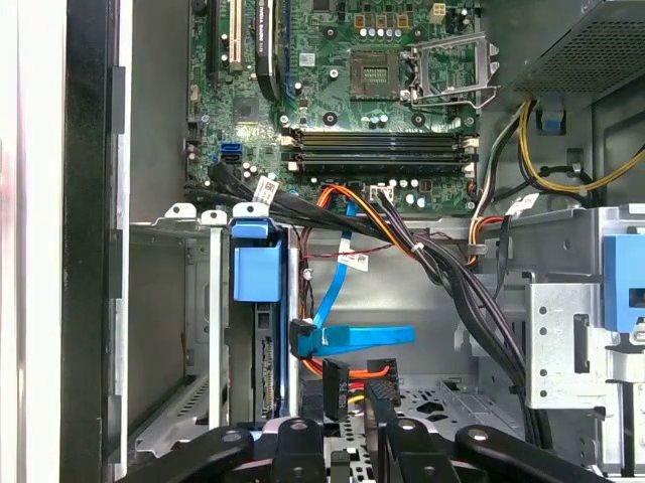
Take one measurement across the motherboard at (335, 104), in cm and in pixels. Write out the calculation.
Real size ≈ 24.0 cm
Edges: (189, 99), (475, 109)
Apparent size = sqrt((475 - 189)^2 + (109 - 99)^2) = 286 px
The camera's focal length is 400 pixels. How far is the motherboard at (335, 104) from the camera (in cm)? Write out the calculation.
Distance from the camera = focal length * real size / apparent size = 400 * 24.0 / 286 = 33.6 cm
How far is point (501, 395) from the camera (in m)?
0.299
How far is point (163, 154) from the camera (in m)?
0.280
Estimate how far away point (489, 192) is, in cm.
33.1
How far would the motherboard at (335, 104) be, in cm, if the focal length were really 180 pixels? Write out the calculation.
Distance from the camera = focal length * real size / apparent size = 180 * 24.0 / 286 = 15.1 cm
